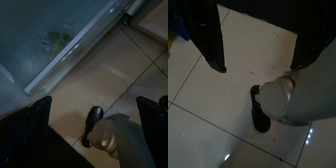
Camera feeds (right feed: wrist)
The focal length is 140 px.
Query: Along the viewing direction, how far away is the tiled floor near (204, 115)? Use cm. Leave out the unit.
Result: 57.0
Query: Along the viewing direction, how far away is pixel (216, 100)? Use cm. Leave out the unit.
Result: 58.9
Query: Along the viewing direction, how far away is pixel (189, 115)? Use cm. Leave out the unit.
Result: 56.9
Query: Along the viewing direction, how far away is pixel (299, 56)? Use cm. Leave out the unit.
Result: 10.0
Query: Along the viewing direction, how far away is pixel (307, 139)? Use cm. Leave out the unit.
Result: 55.8
